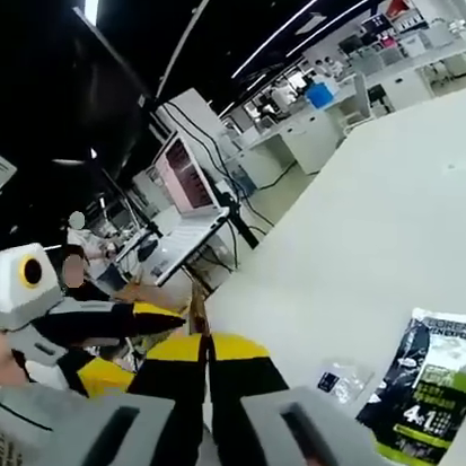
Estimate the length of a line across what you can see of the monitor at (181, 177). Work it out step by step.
Real size ≈ 22.0 cm
Edge pixels: (164, 147), (199, 209)
Size in pixels = √((199 - 164)² + (209 - 147)²) = 71 px
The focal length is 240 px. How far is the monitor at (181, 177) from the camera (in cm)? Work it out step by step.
Depth = focal length × real size / size in pixels = 240 × 22.0 / 71 = 74.4 cm
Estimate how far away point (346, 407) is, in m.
0.16
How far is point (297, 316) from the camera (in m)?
0.34
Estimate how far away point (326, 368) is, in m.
0.22
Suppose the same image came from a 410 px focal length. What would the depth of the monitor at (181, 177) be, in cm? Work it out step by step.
Depth = focal length × real size / size in pixels = 410 × 22.0 / 71 = 127.0 cm
